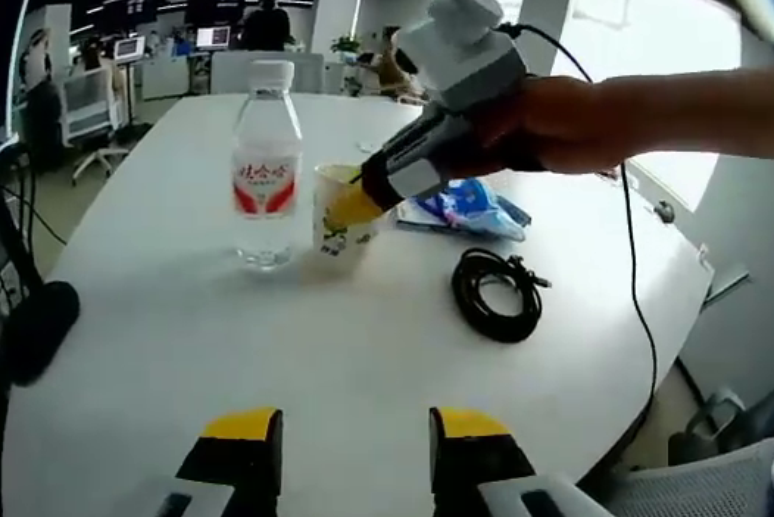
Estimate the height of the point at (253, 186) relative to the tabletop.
8.6 centimeters.
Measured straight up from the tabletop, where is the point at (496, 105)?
17.6 centimeters.
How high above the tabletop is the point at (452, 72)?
18.7 centimeters.
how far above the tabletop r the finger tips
6.9 centimeters.
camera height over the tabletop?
18.9 centimeters.
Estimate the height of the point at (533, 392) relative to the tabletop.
0.0 centimeters.
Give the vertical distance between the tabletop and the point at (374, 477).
0.0 centimeters.
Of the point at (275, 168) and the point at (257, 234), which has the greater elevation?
The point at (275, 168).
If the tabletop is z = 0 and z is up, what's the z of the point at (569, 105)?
19.6 centimeters.
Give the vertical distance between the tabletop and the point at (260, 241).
3.5 centimeters.
